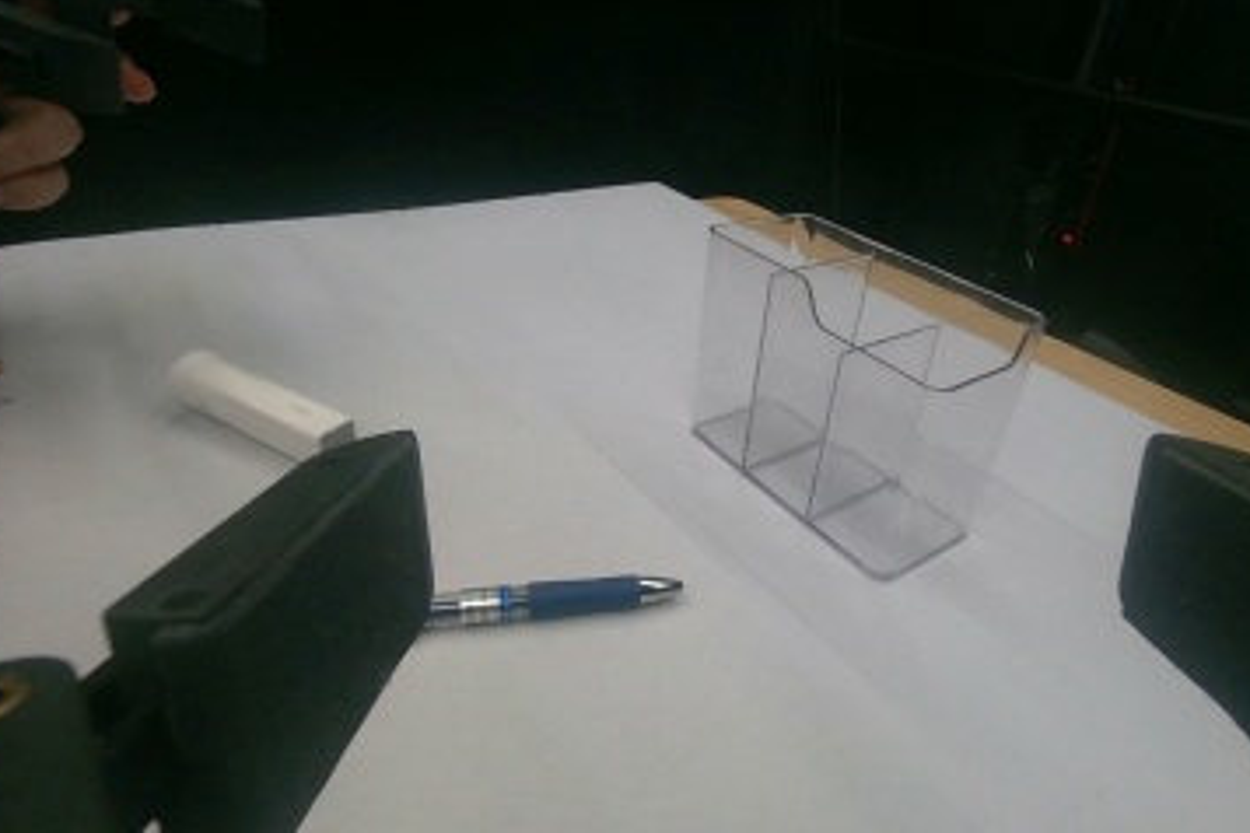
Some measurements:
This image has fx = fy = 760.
How wide must the gripper open to fit around the organizer (inches)? -> 5.1
For my depth test, please say which of the organizer and the bar is the farther object. -> bar
What's the distance from my viewpoint to the pen (inches)? -> 10.0
